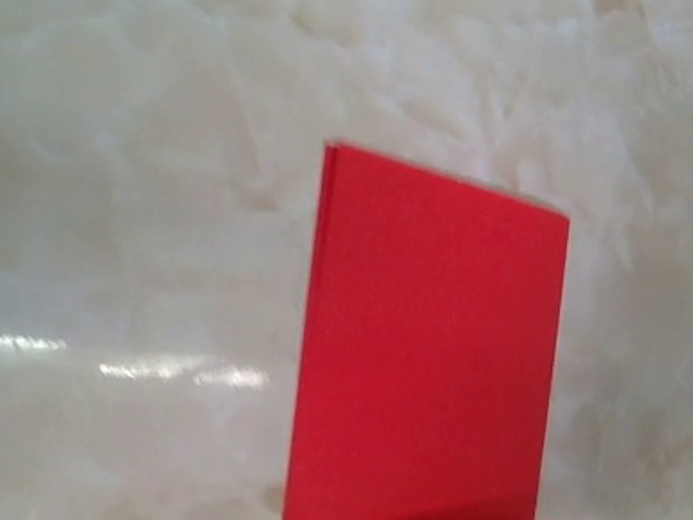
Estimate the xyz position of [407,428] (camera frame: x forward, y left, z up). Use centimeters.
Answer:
(18.6, -1.7, -4.6)

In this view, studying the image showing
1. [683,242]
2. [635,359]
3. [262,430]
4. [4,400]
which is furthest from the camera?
[683,242]

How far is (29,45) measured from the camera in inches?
5.24

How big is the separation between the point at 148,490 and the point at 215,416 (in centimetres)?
2.1

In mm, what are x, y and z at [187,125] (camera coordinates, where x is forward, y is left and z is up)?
(151, 33, 28)

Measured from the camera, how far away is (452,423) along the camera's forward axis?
197 mm

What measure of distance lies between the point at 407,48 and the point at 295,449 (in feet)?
0.351

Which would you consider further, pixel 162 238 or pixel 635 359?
pixel 635 359

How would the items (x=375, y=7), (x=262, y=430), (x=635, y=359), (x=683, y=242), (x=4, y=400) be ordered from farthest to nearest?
(x=683, y=242), (x=635, y=359), (x=375, y=7), (x=262, y=430), (x=4, y=400)

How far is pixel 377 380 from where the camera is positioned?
180mm

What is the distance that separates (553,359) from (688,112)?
127 mm

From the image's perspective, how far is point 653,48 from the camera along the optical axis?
0.261 metres

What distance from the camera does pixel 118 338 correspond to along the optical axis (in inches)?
5.56

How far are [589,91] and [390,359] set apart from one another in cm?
12.1

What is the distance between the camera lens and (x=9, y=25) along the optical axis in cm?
13.1

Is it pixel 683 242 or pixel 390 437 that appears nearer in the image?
pixel 390 437

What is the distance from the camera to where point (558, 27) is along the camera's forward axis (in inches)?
8.95

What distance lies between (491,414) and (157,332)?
107mm

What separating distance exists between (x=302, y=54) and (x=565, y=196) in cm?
10.6

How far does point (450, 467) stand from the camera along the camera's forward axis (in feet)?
0.644

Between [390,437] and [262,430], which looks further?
[390,437]

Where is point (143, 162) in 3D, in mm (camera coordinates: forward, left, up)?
(145, 41, 19)

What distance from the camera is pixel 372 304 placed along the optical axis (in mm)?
179
